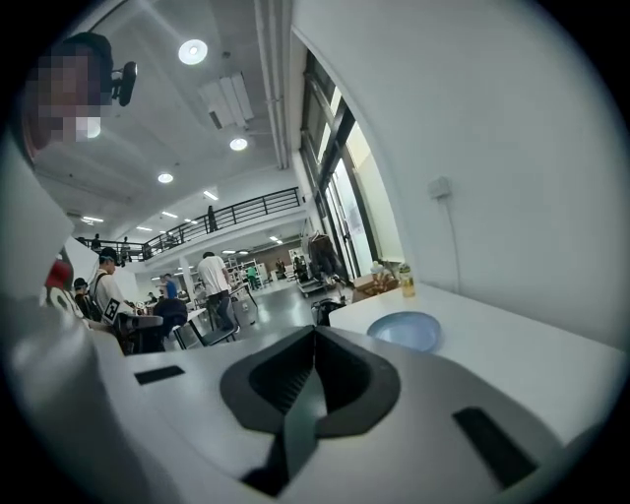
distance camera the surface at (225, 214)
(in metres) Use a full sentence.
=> From the lens, the surface at (225, 214) is about 4.47 metres away.
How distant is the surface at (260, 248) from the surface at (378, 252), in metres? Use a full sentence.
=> A straight line from the surface at (378, 252) to the surface at (260, 248) would be 4.04 metres long.
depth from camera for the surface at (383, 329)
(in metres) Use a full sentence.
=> The distance between the lens and the surface at (383, 329) is 0.49 metres.
